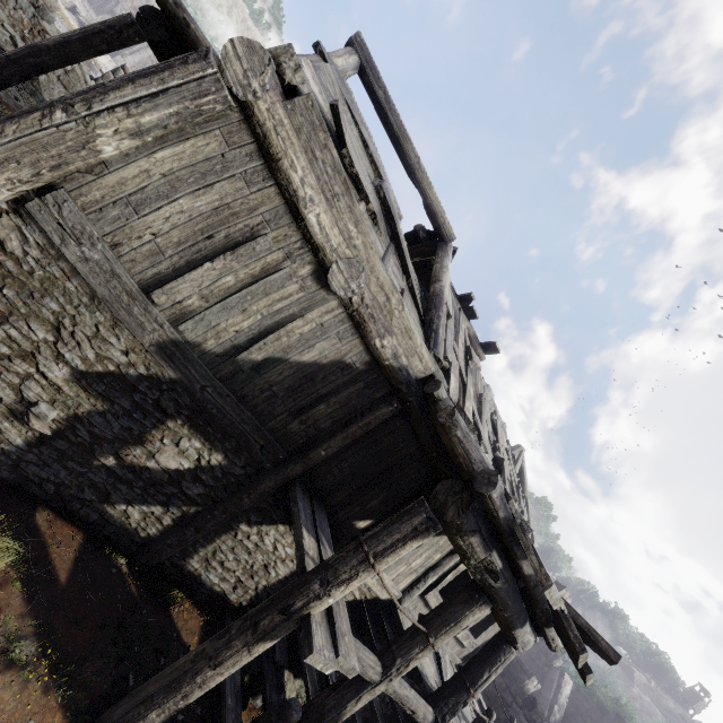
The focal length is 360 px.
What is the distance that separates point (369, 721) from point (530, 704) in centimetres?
2031

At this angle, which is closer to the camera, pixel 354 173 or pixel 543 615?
pixel 354 173

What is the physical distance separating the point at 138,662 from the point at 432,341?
630 cm

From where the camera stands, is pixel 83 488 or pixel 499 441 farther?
pixel 499 441

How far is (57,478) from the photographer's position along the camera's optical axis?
4.82 metres

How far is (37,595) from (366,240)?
592 cm

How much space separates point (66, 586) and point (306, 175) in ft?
19.5

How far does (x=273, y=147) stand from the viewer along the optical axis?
417 cm

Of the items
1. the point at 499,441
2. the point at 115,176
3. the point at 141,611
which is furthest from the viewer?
the point at 499,441

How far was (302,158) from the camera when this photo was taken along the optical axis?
4.35 meters

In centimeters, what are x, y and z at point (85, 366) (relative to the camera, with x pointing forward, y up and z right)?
(439, -6, -335)

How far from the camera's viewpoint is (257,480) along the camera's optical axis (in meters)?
5.87

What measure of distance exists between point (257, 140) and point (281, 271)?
4.92ft

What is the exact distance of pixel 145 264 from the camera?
4234 millimetres

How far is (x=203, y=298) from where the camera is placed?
15.0ft

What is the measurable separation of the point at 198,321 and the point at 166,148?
1925 millimetres

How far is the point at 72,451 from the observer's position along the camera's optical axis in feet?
15.5

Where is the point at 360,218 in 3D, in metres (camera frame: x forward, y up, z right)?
(4.90, 1.94, -0.01)

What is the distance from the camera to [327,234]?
4703mm

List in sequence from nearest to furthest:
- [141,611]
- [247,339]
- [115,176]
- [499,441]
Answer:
[115,176], [247,339], [141,611], [499,441]

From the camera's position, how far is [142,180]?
156 inches

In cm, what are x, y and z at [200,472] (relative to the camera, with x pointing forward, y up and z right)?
(546, -168, -243)
